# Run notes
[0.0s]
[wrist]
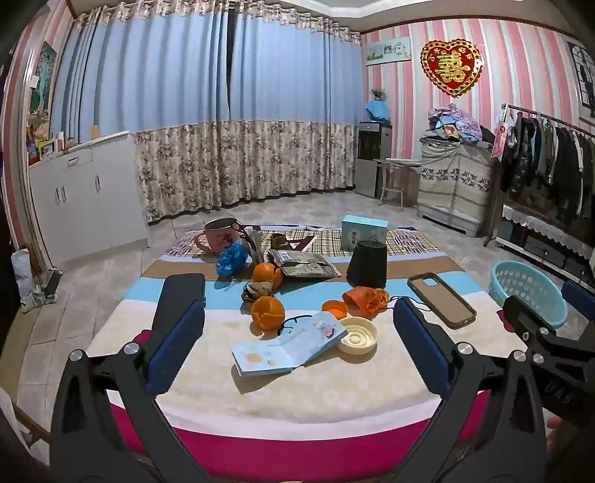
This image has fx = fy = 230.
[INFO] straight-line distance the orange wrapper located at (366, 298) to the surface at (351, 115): 317 cm.
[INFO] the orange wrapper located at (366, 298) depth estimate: 34 cm.
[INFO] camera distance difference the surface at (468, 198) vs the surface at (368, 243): 132 cm.
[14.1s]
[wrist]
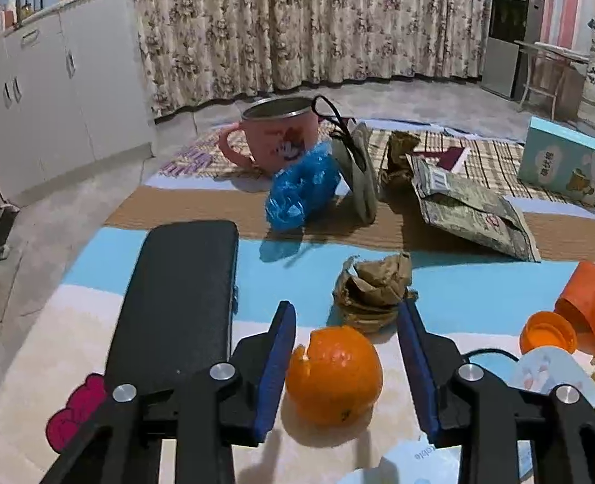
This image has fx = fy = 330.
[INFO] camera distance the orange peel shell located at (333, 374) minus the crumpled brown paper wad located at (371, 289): -5 cm.
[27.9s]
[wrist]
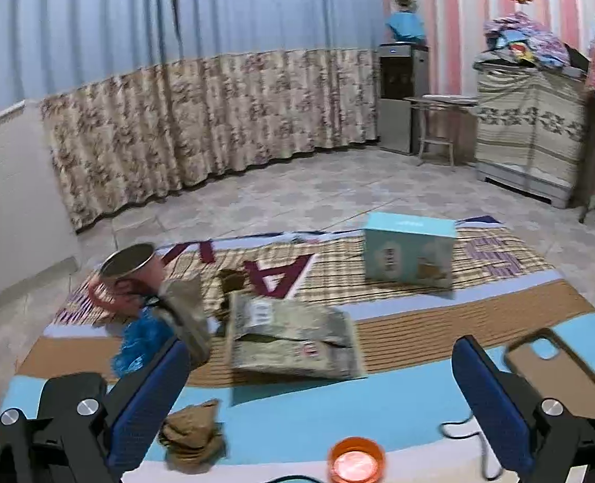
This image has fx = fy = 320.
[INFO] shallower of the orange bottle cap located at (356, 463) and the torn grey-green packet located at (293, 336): The orange bottle cap.
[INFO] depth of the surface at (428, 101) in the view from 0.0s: 212 cm.
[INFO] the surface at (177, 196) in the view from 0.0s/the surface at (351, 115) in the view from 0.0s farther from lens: The surface at (351, 115) in the view from 0.0s.
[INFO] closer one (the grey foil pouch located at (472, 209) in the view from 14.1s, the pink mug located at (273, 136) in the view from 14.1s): The grey foil pouch.
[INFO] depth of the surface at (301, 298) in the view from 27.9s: 36 cm.
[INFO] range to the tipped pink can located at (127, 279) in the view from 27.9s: 31 cm.
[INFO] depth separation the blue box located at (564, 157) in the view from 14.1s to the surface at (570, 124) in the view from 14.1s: 145 cm.
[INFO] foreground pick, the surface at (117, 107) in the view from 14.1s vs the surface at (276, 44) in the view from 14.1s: The surface at (117, 107) in the view from 14.1s.
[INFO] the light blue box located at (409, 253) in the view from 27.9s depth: 35 cm.
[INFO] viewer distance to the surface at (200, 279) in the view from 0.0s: 39 cm.
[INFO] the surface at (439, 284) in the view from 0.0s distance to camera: 39 cm.
